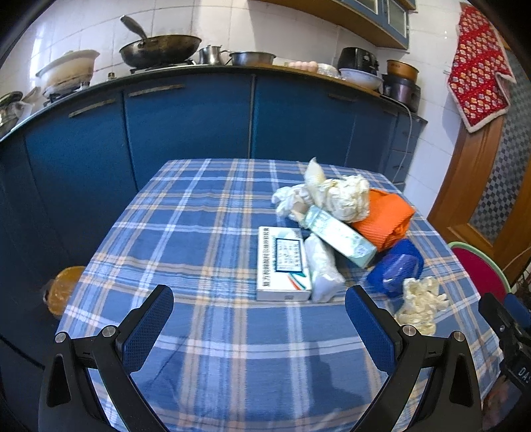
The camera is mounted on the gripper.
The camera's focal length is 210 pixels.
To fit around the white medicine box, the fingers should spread 49 millimeters.
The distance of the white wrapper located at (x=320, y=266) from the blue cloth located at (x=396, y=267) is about 82 millimeters.
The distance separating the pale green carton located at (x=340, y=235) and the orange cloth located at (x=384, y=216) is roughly 66 millimeters.
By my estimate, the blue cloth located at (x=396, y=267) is 172 millimeters from the camera.
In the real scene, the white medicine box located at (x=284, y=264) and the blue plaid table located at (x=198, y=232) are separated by 120 millimeters, point to point.
